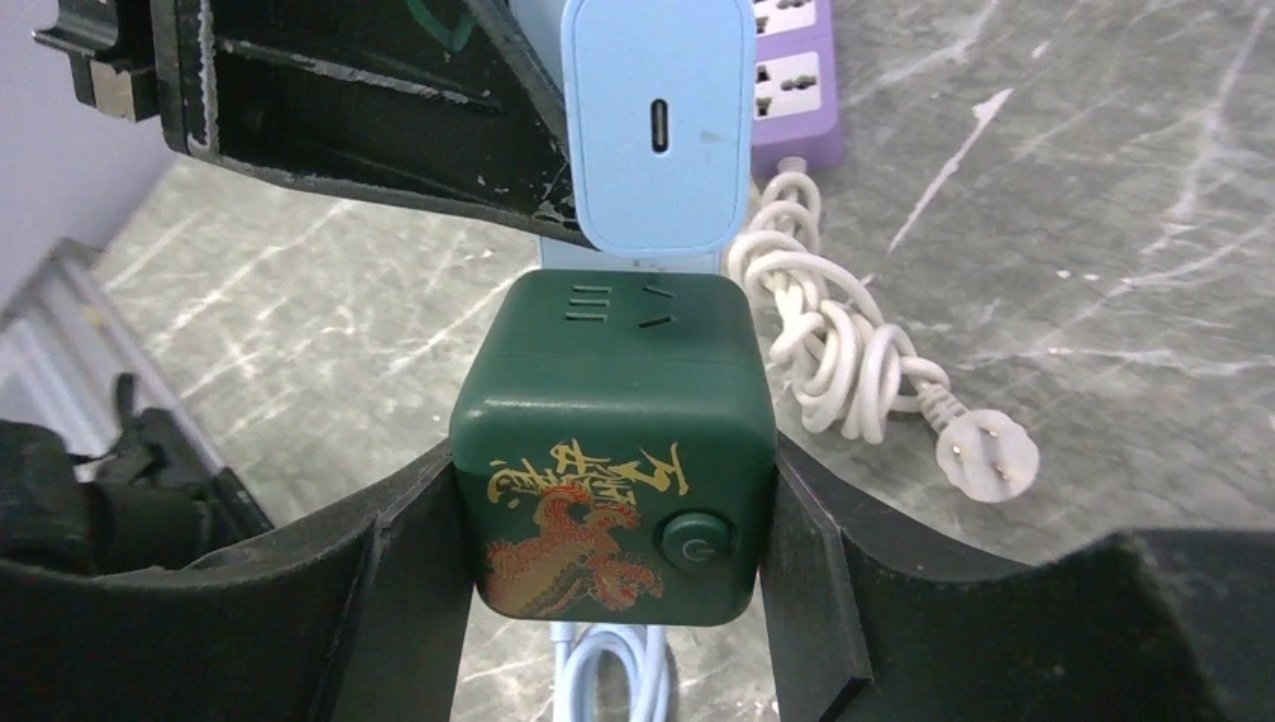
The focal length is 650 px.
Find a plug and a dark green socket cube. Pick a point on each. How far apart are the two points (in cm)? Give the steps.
Plug: at (985, 452), depth ≈ 24.5 cm
Dark green socket cube: at (612, 417), depth ≈ 10.7 cm
Gap in the image plane ≈ 13.6 cm
Depth gap = 24.5 - 10.7 = 13.8 cm
Total distance = √(gap in the image plane² + depth gap²) = √(13.6² + 13.8²) = 19.4 cm
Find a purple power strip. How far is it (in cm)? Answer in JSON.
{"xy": [803, 134], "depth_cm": 31.2}
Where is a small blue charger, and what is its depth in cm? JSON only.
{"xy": [648, 60], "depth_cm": 9.7}
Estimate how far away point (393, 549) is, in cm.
9.2
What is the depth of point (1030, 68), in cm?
31.6
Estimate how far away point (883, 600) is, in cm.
6.5
